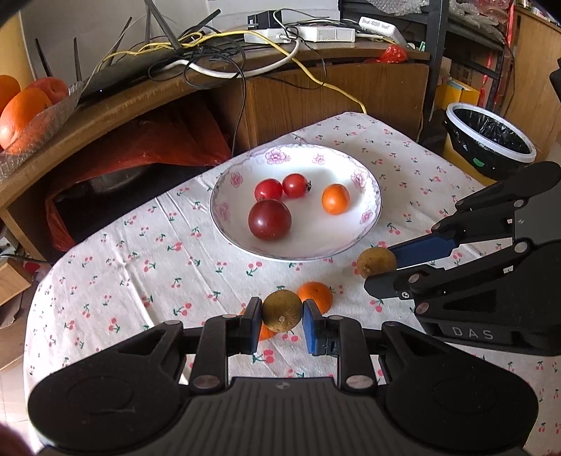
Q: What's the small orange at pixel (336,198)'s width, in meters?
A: 0.031 metres.
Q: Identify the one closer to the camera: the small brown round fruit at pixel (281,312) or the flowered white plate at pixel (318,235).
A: The small brown round fruit.
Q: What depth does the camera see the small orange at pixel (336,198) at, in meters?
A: 0.261 metres.
